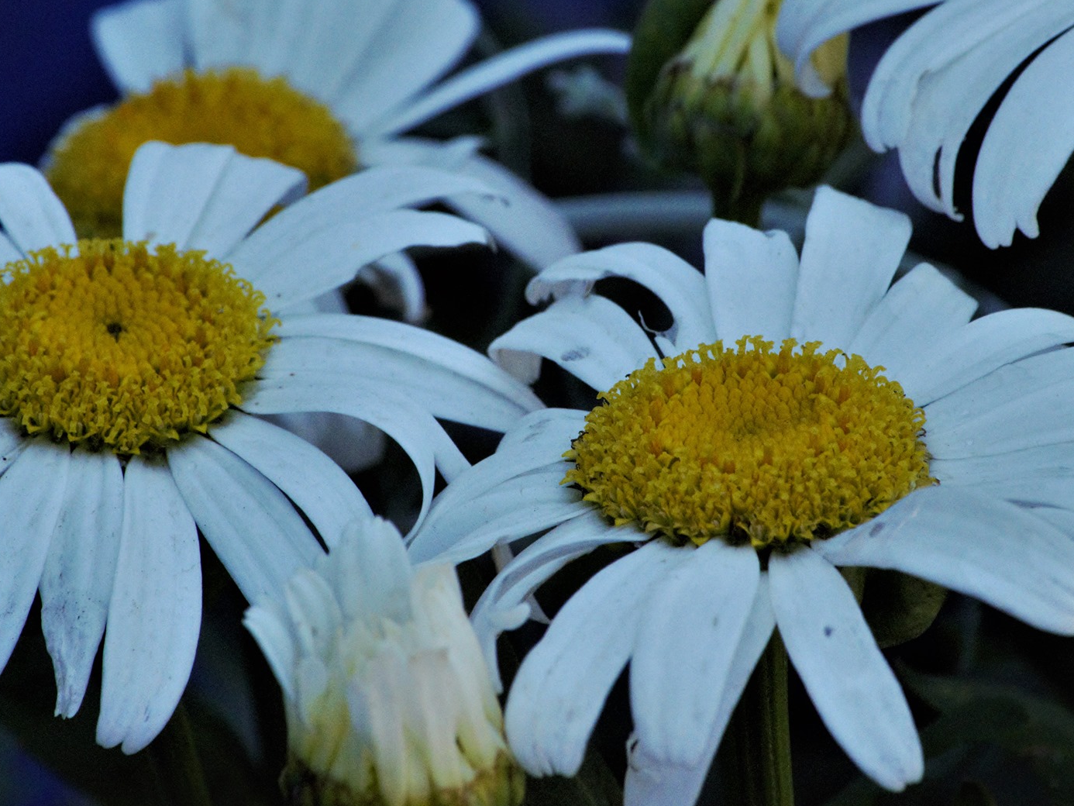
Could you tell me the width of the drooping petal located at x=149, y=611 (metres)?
0.006 m.
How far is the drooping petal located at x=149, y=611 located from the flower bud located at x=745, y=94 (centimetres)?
7.1 cm.
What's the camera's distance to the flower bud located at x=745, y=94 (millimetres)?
216 mm.
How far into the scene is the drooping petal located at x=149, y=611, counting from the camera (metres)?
0.179 m.
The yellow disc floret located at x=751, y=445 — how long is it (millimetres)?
25 mm.
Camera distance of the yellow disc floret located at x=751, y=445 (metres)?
0.179 m.
